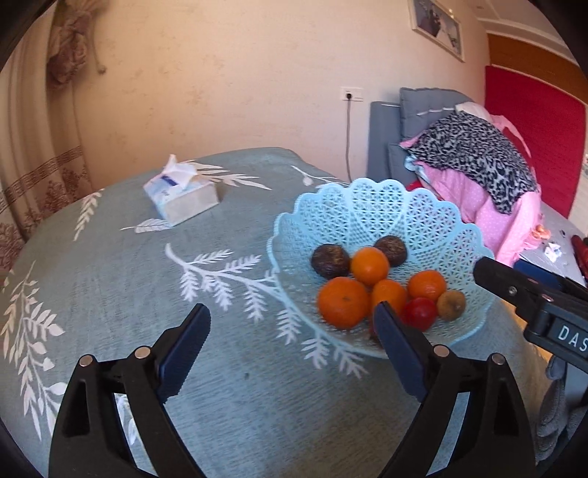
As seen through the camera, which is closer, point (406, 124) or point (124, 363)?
point (124, 363)

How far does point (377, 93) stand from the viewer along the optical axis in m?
1.230

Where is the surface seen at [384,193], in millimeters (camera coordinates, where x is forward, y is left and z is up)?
(261, -116, 62)

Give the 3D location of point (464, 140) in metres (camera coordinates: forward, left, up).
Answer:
(0.962, -1.046, 0.620)

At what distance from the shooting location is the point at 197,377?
145 millimetres

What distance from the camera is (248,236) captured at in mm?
286

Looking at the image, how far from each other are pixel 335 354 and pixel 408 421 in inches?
3.31

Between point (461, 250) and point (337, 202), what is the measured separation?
15.6 cm

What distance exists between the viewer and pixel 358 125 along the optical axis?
1.312m

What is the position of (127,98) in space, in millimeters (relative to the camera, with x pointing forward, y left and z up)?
(673, 755, 667)

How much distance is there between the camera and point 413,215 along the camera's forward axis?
247mm

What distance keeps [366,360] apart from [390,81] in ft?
5.786

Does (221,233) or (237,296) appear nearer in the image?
(237,296)

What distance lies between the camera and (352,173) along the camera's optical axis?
4.935ft

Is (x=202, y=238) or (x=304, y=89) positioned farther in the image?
(x=304, y=89)

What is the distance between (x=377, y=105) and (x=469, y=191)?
2.653ft

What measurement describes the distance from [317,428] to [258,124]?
1.213 m

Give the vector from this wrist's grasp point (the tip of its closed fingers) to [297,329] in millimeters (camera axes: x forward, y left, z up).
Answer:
(54, -6, -39)

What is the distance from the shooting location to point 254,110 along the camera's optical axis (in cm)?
100.5

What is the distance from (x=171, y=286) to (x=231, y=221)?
0.431ft

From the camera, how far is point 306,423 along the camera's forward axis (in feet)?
0.392

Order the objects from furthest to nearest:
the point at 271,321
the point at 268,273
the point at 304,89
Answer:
the point at 304,89
the point at 268,273
the point at 271,321

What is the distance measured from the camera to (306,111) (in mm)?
1127

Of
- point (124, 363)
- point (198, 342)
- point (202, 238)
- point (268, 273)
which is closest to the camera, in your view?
point (124, 363)

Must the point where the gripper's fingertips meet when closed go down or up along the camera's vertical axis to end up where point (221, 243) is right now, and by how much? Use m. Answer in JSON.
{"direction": "up", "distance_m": 0.034}

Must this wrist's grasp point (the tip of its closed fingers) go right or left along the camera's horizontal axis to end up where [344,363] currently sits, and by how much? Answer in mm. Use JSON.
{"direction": "right", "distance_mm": 42}

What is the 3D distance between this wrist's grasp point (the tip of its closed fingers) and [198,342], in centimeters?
5.9
